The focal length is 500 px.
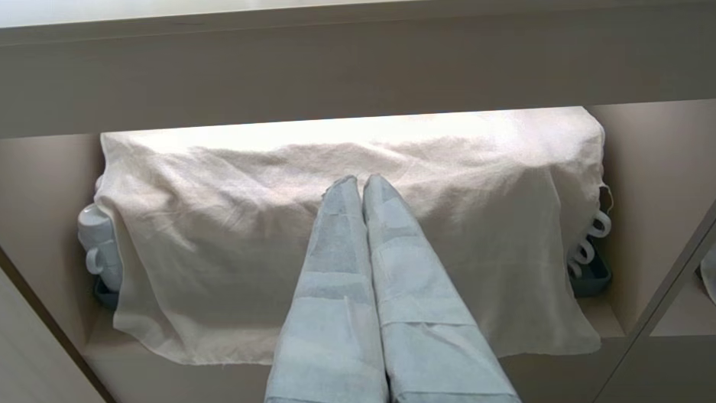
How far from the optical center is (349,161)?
0.729 metres

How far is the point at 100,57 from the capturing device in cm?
40.0

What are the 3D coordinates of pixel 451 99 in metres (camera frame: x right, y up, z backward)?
(0.081, 0.090, -0.454)

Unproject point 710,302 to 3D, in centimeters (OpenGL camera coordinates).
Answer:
(52.7, -15.3, -78.6)

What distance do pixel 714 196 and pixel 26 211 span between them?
80.2 centimetres

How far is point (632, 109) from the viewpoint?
704mm

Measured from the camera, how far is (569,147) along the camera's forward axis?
0.713 meters

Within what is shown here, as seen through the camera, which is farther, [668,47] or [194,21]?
[668,47]

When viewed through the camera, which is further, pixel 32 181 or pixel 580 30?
pixel 32 181

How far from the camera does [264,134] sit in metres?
0.748

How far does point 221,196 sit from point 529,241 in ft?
1.422

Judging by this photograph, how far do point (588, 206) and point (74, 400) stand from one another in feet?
2.771

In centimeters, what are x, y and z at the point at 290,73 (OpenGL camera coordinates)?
(-5.8, 10.8, -42.3)

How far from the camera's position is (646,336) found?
74.3cm

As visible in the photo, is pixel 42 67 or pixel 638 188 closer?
pixel 42 67

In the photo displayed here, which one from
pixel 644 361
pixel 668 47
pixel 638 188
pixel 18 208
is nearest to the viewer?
pixel 668 47

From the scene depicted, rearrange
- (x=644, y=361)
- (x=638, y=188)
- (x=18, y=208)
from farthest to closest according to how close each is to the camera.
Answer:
(x=644, y=361) → (x=638, y=188) → (x=18, y=208)

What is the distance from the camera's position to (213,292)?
733 millimetres

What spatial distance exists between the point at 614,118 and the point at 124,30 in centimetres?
65.4

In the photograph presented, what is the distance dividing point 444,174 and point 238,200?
29.2 centimetres

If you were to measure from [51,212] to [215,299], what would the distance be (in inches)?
10.13

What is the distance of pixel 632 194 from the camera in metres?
0.712

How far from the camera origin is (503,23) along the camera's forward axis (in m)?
0.407
